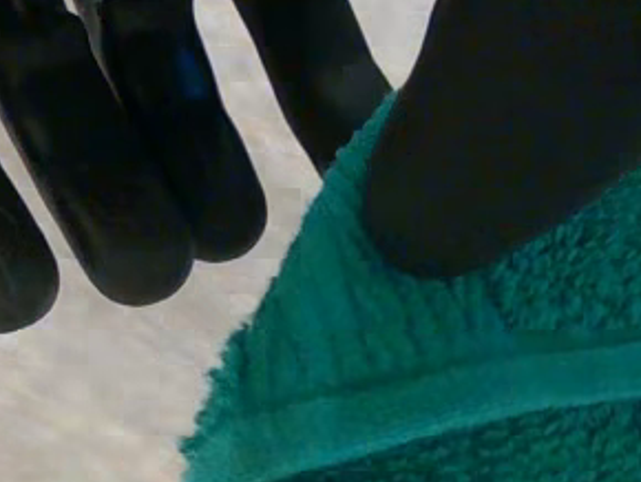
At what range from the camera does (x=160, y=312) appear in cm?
67.3

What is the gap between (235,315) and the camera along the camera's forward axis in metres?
0.69

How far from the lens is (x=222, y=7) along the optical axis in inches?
29.45

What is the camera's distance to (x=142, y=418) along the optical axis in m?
0.65

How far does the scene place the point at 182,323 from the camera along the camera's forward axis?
0.68m

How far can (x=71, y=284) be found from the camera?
65.6cm
